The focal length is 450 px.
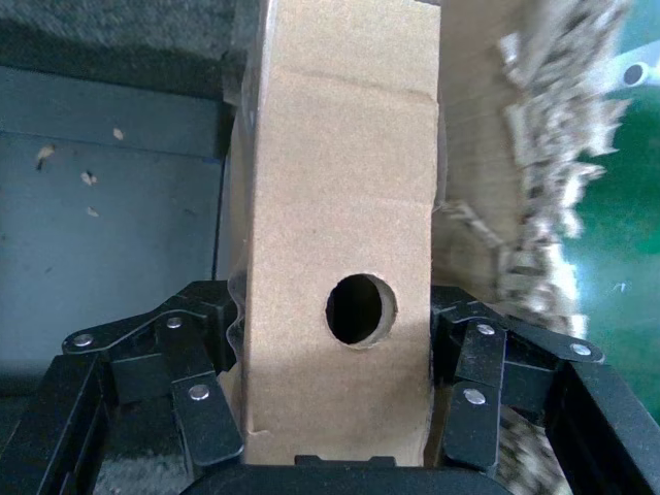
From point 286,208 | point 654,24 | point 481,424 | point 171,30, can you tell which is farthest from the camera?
point 654,24

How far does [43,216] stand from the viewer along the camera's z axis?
0.897 ft

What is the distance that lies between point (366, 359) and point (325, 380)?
0.49 inches

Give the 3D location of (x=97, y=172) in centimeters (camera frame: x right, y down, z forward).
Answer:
(-15.2, -4.9, 28.2)

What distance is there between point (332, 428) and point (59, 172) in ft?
0.829

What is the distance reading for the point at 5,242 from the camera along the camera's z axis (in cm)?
26.6

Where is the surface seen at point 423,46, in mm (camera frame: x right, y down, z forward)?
(26, -57, 131)

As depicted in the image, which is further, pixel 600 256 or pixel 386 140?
pixel 600 256

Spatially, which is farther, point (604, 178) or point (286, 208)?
point (604, 178)

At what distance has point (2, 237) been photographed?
0.266m

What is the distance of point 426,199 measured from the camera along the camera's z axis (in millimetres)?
129

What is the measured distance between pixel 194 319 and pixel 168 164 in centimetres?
21.2

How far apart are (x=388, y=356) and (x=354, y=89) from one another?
0.241 feet

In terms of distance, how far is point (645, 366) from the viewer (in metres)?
0.479

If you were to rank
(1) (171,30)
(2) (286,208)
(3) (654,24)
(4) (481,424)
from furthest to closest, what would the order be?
(3) (654,24)
(1) (171,30)
(2) (286,208)
(4) (481,424)

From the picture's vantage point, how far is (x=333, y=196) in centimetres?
12.1

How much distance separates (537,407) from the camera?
11.4cm

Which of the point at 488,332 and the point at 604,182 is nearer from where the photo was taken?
the point at 488,332

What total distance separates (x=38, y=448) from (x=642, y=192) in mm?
526

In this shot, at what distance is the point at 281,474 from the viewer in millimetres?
69

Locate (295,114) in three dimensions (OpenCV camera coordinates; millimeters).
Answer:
(-9, -35, 118)

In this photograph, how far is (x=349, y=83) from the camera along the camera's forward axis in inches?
4.85

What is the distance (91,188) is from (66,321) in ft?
0.296
